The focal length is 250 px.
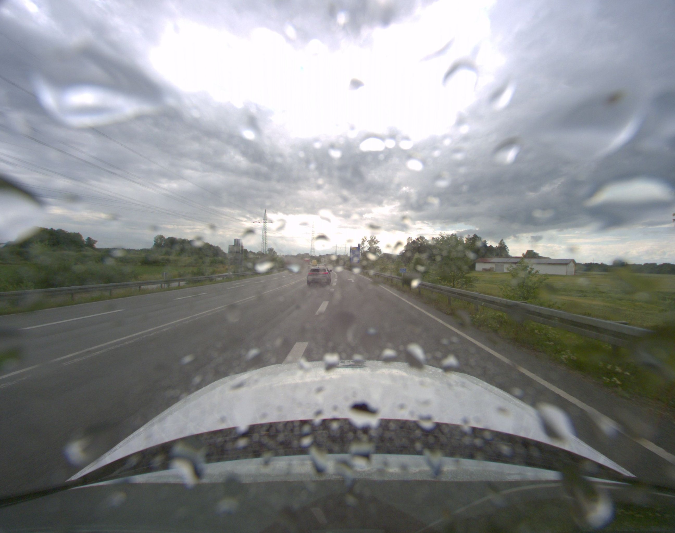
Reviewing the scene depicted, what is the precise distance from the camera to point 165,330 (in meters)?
6.37

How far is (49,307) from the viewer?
1064 cm

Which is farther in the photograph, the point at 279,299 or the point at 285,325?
the point at 279,299

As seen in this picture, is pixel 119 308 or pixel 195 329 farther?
pixel 119 308

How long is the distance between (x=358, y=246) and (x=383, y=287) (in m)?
53.9

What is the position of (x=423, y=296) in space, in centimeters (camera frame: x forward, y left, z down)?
(1226, -396, 152)

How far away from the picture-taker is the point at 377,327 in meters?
6.18

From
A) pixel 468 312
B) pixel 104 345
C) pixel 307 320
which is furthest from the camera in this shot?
pixel 468 312

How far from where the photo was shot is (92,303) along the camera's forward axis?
39.3 feet

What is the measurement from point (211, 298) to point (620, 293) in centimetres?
6215

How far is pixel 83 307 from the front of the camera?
10.8m

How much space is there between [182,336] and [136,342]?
32.9 inches

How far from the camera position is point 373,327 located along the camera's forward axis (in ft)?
20.3

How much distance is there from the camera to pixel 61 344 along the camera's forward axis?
17.5ft

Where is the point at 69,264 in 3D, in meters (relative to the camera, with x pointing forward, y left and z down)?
(28.80, 31.15, -0.08)

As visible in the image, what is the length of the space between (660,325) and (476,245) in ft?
60.5

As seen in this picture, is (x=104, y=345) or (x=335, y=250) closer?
(x=104, y=345)

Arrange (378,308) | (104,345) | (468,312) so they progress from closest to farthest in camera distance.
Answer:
(104,345), (468,312), (378,308)

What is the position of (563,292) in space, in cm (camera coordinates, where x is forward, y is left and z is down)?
(4184, -3674, 453)

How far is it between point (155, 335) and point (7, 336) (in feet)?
12.0

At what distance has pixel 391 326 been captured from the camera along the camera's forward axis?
20.6 feet

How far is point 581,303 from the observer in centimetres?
2742

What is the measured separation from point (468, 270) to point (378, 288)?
13.4 m
